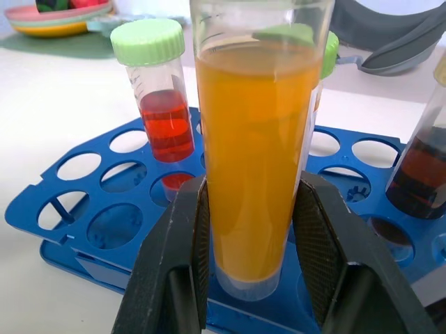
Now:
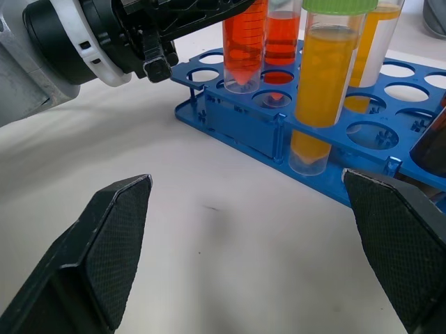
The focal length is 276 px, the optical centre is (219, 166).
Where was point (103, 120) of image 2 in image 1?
out of view
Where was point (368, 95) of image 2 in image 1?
hidden
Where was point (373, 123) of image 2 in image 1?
hidden
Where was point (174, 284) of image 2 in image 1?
out of view
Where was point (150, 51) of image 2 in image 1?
out of view
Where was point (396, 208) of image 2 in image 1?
on the gripper
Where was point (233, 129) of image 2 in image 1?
hidden
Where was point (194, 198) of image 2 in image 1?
out of view
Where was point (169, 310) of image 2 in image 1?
out of view
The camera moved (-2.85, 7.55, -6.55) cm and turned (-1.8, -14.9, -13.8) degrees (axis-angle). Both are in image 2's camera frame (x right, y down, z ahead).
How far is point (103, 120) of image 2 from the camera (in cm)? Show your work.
In image 1: out of view, so can't triangulate
Depth ~ 26.8 cm
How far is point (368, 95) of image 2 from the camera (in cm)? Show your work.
In image 1: hidden, so can't triangulate
Depth ~ 19.7 cm
